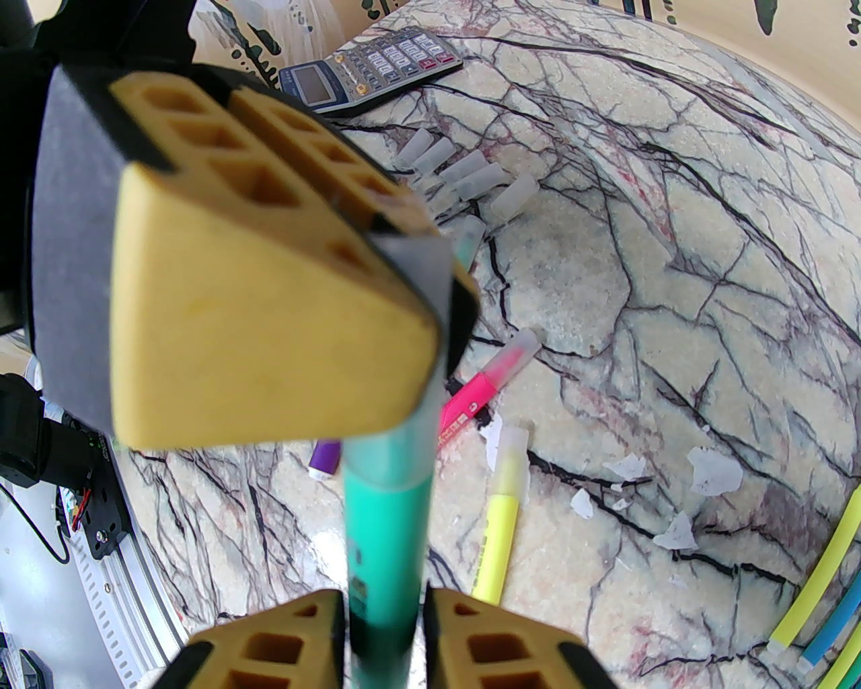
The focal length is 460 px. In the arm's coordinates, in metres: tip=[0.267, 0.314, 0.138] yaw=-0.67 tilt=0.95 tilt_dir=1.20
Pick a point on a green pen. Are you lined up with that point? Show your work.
Green pen: pixel (387, 467)
Going straight down, the gripper lands at: (398, 573)
Gap right in the image ≈ 0.013 m (as if seen from straight overhead; perspective puts the point's pixel left of the landing spot)
Gap up in the image ≈ 0.018 m
Image right, in the arm's axes = (cos(yaw), sin(yaw)) = (cos(-0.67), sin(-0.67)) = (0.784, -0.621)
Image up, in the arm's axes = (-sin(yaw), cos(yaw)) = (0.621, 0.784)
Move = gap right × image right + gap up × image up = 0.013 × (0.784, -0.621) + 0.018 × (0.621, 0.784) = (0.021, 0.006) m
Goal = tip + move = (0.267, 0.314) + (0.021, 0.006) = (0.288, 0.320) m
Length of the move = √(0.021² + 0.006²) = 0.022 m
Lined up (within 0.02 m)? 0.022 ≥ 0.02, so no
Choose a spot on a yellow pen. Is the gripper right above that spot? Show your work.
Yellow pen: pixel (512, 463)
Going straight down, the gripper lands at: (398, 573)
Gap right in the image ≈ 0.011 m
Gap up in the image ≈ 0.041 m
Image right, in the arm's axes = (cos(yaw), sin(yaw)) = (cos(-0.67), sin(-0.67)) = (0.784, -0.621)
Image up, in the arm's axes = (-sin(yaw), cos(yaw)) = (0.621, 0.784)
Move = gap right × image right + gap up × image up = 0.011 × (0.784, -0.621) + 0.041 × (0.621, 0.784) = (0.034, 0.025) m
Goal = tip + move = (0.267, 0.314) + (0.034, 0.025) = (0.301, 0.339) m
Length of the move = √(0.034² + 0.025²) = 0.042 m
Lined up (within 0.02 m)? 0.042 ≥ 0.02, so no
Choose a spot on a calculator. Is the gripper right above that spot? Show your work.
Calculator: pixel (360, 77)
Going straight down, the gripper lands at: (398, 573)
Gap right in the image ≈ -0.083 m
Gap up in the image ≈ 0.418 m
Image right, in the arm's axes = (cos(yaw), sin(yaw)) = (cos(-0.67), sin(-0.67)) = (0.784, -0.621)
Image up, in the arm's axes = (-sin(yaw), cos(yaw)) = (0.621, 0.784)
Move = gap right × image right + gap up × image up = -0.083 × (0.784, -0.621) + 0.418 × (0.621, 0.784) = (0.195, 0.379) m
Goal = tip + move = (0.267, 0.314) + (0.195, 0.379) = (0.462, 0.693) m
Length of the move = √(0.195² + 0.379²) = 0.426 m
Lined up (within 0.02 m)? 0.426 ≥ 0.02, so no
